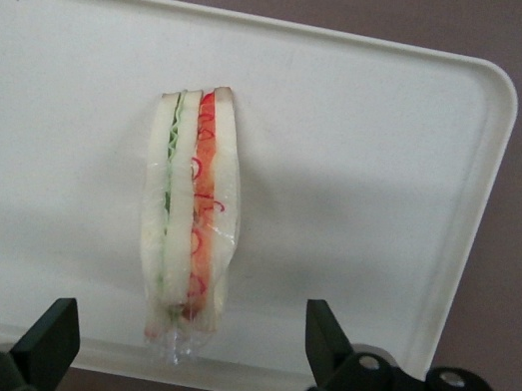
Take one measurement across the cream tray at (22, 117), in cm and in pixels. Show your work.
Real size ≈ 27.3 cm
Opposite edges: (156, 380), (225, 11)
Size in pixels = √((225 − 156)² + (380 − 11)²) = 375 px
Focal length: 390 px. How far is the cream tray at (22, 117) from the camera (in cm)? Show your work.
Distance from the camera = focal length × real size ÷ size in pixels = 390 × 27.3 ÷ 375 = 28.4 cm
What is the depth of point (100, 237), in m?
0.28
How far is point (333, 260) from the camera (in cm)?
27.8
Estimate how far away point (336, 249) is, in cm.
27.6
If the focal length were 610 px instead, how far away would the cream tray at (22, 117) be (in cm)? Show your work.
Distance from the camera = focal length × real size ÷ size in pixels = 610 × 27.3 ÷ 375 = 44.4 cm
